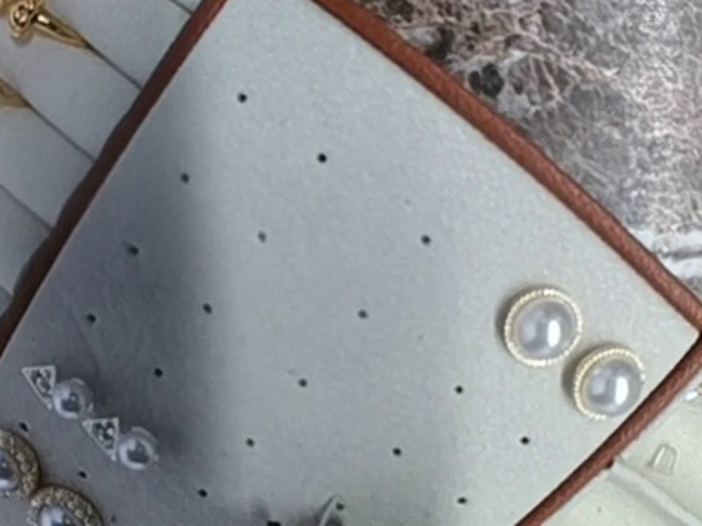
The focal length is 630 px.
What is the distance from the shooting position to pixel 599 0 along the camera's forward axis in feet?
0.32

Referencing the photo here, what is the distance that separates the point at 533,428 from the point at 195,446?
5.4 cm

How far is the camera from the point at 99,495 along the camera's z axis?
0.10 m

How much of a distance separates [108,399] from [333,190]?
5.2 centimetres

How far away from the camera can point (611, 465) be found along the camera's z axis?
0.307 feet

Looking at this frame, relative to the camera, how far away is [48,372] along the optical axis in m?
0.10

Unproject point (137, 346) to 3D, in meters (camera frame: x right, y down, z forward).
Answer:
(-0.034, 0.014, 0.095)

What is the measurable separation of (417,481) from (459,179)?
0.157 ft

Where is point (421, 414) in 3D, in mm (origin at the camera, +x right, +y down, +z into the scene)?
(11, 23, 93)

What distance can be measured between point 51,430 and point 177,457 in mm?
25

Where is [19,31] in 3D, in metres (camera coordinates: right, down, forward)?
(-0.052, -0.036, 0.083)

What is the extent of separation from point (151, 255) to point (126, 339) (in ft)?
0.05

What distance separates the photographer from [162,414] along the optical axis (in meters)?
0.10

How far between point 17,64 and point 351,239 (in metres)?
0.06

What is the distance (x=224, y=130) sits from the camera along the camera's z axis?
0.281 feet

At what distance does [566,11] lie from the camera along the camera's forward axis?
0.10 metres

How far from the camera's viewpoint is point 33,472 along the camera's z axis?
0.336 ft

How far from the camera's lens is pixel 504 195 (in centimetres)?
8.5
